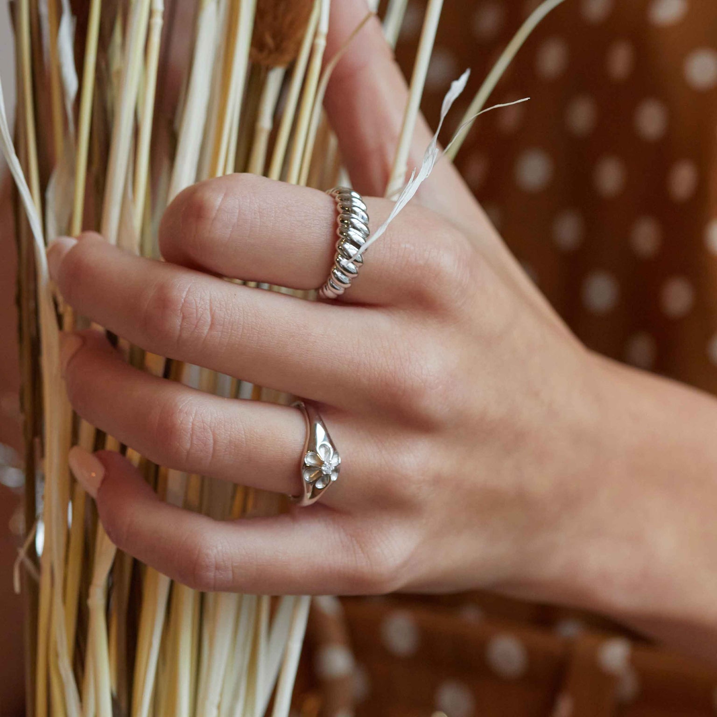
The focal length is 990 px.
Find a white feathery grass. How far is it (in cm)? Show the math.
Pixel: (428, 157)
Opposite edges: (359, 255), (469, 71)
Apparent span = √((469 - 359)² + (255 - 71)²) = 214 px
Physical span ≈ 4.0 cm
Distance = focal length × physical span / apparent span = 990 × 4.0 / 214 = 18.5 cm
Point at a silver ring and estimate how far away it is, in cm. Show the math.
Pixel: (347, 241)
Opposite edges: (338, 295), (353, 191)
Apparent span = √((353 - 338)² + (295 - 191)²) = 105 px
Physical span ≈ 2.0 cm
Distance = focal length × physical span / apparent span = 990 × 2.0 / 105 = 18.9 cm
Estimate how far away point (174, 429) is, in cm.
18.9
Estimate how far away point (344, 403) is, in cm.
20.2
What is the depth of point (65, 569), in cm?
21.4
